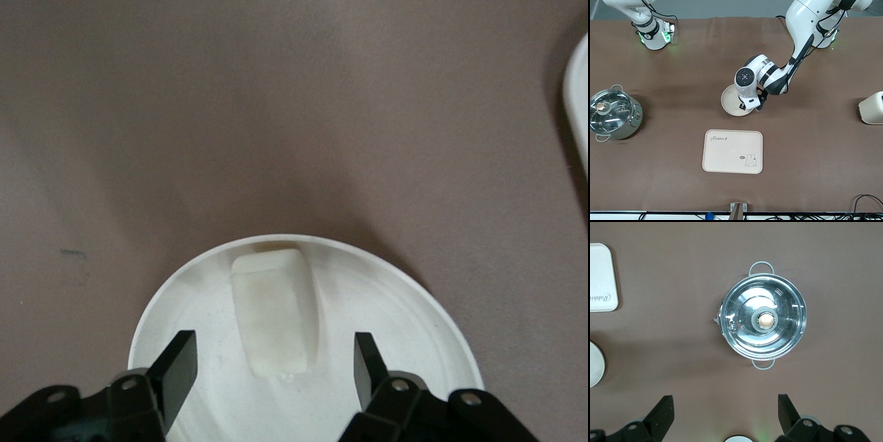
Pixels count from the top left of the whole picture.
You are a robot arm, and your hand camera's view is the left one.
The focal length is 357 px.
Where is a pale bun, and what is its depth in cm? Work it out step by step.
Pixel: (274, 310)
Opposite edges: (267, 251), (287, 376)
Span in pixels = √((287 - 267)² + (376 - 251)²) = 127 px
Physical span ≈ 6.4 cm
Distance from the camera = focal length · physical span / span in pixels = 357 · 6.4 / 127 = 18.0 cm
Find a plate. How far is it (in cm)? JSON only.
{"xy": [395, 300], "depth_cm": 18.7}
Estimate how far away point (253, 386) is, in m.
0.217
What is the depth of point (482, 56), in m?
0.168
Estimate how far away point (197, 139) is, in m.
0.201
